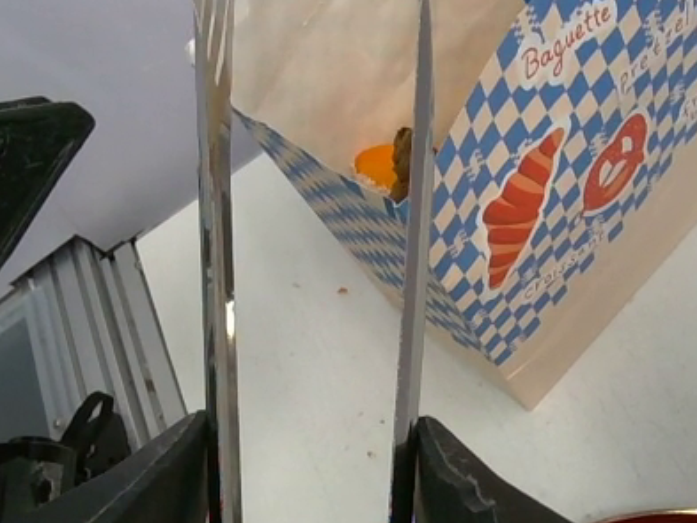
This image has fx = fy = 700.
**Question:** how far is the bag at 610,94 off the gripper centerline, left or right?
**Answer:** Right: 12.3 centimetres

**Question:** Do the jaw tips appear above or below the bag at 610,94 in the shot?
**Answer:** Below

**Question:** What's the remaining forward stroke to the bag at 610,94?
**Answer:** Approximately 19.9 centimetres

